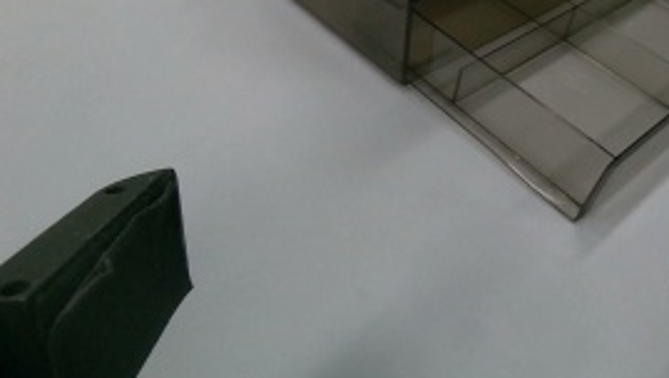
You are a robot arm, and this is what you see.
Query: Tell me how far it is between the surface at <550, 322> and the surface at <615, 41>.
A. 15 centimeters
B. 122 centimeters
C. 31 centimeters
D. 61 centimeters
Result: A
Query: The surface at <225, 23> — depth?
A. 41 centimeters
B. 25 centimeters
Result: B
Query: What distance separates the surface at <438, 103> from the camera?
A. 13 centimeters
B. 21 centimeters
Result: B
Query: How far from the surface at <438, 103> is the surface at <225, 23>?
A. 3 centimeters
B. 11 centimeters
C. 20 centimeters
D. 6 centimeters
Result: B
Query: What's the straight distance from the surface at <578, 299> over to the surface at <366, 75>?
A. 12 centimeters
B. 21 centimeters
Result: A
Query: Find the depth of the surface at <650, 88>.
A. 22 centimeters
B. 63 centimeters
C. 37 centimeters
D. 106 centimeters
Result: A
Query: Which is farther from the spot the photo was taken from, the surface at <550, 322> or the surface at <366, 75>?
A. the surface at <366, 75>
B. the surface at <550, 322>
Result: A
